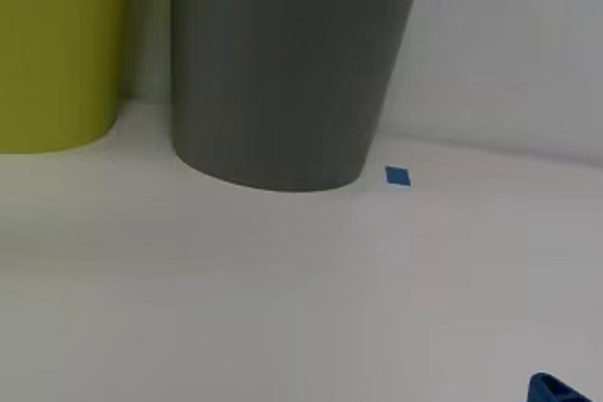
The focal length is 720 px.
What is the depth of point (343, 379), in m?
0.336
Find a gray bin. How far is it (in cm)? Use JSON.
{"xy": [292, 2], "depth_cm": 46.4}
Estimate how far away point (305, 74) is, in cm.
49.0
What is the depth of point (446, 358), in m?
0.362
